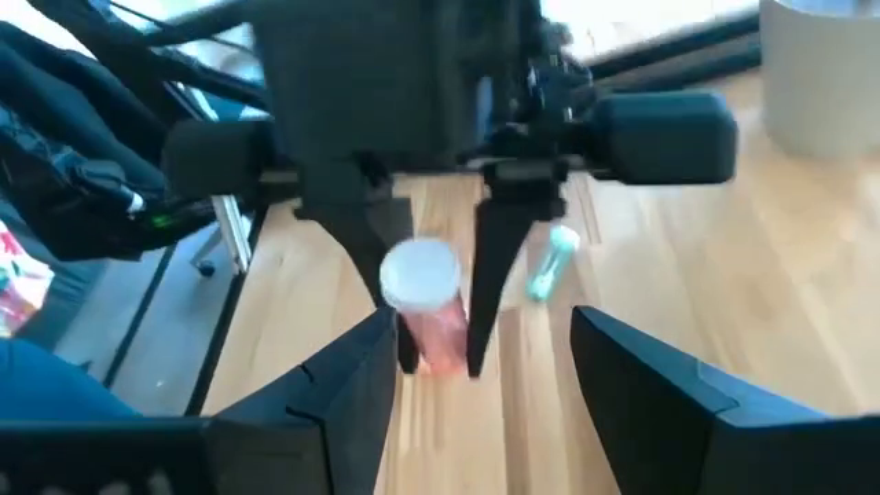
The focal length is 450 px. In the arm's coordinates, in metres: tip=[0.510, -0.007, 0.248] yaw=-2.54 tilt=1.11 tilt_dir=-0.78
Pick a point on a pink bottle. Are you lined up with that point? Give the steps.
Pink bottle: pixel (422, 310)
Where the gripper would land if lowered vertically: below the picture
Gap right in the picture ≈ -0.026 m
Gap up in the picture ≈ 0.019 m
Picture right, in the arm's axes = (cos(yaw), sin(yaw)) = (cos(-2.54), sin(-2.54)) = (-0.824, -0.566)
Picture up, in the arm's axes = (-sin(yaw), cos(yaw)) = (0.566, -0.824)
Move = gap right × picture right + gap up × picture up = -0.026 × (-0.824, -0.566) + 0.019 × (0.566, -0.824) = (0.032, -0.001) m
Goal = tip + move = (0.510, -0.007) + (0.032, -0.001) = (0.542, -0.008) m
Distance to move = √(0.032² + (-0.001)²) = 0.032 m
Lined up (within 0.02 m)? 0.032 ≥ 0.02, so no
